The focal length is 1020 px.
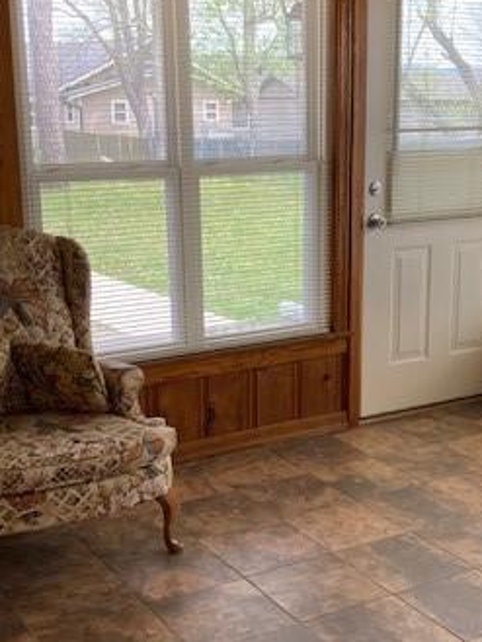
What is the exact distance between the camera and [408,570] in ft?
10.6

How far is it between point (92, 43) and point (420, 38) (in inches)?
59.2

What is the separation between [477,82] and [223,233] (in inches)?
56.8

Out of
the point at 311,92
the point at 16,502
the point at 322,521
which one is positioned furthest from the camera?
the point at 311,92

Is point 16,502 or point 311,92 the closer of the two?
point 16,502

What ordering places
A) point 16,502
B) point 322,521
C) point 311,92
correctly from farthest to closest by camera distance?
point 311,92
point 322,521
point 16,502

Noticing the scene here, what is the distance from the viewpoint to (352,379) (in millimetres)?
4591

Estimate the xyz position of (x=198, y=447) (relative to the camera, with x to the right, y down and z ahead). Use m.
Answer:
(-0.18, 0.53, 4.25)

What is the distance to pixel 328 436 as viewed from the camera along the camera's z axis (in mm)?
4525

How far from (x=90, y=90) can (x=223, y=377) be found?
1.26 metres

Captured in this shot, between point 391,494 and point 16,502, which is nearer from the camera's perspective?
point 16,502

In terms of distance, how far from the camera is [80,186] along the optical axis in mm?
3875

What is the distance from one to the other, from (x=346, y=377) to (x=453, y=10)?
170 cm

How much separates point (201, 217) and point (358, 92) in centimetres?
88

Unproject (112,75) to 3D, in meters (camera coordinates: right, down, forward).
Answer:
(-0.47, -0.91, 3.84)

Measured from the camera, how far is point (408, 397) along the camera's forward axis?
15.7 feet

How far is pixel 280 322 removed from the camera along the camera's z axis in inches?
174

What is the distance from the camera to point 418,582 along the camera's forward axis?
3.14 m

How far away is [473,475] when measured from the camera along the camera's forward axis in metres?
4.03

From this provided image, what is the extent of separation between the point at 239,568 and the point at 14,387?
3.14ft

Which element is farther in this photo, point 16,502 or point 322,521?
point 322,521

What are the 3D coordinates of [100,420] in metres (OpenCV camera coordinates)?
(-0.45, 0.32, 3.30)

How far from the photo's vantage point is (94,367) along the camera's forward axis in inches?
133
